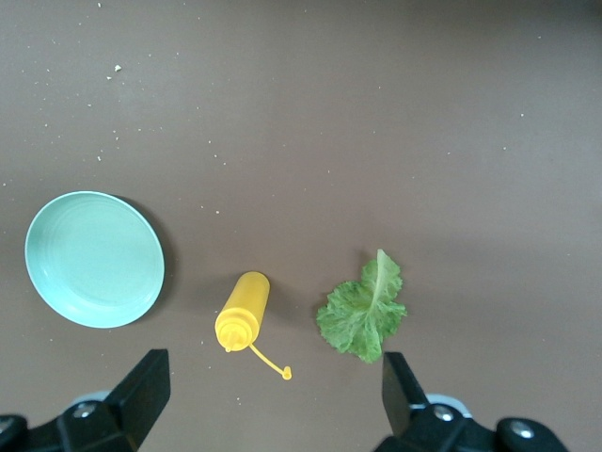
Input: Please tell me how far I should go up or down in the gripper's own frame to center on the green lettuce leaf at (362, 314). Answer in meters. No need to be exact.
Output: In the gripper's frame, the vertical correction needed to align with the green lettuce leaf at (362, 314) is 0.10 meters down.
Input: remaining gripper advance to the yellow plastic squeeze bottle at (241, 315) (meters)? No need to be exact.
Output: 0.22 meters in the pointing direction.
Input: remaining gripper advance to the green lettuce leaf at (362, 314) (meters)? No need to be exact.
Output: 0.33 meters in the pointing direction.
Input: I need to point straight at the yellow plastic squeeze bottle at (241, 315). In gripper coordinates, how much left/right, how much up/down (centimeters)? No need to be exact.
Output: The gripper should go 5 centimeters left and 6 centimeters down.
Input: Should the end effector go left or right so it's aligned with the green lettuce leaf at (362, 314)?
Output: Hmm, right.
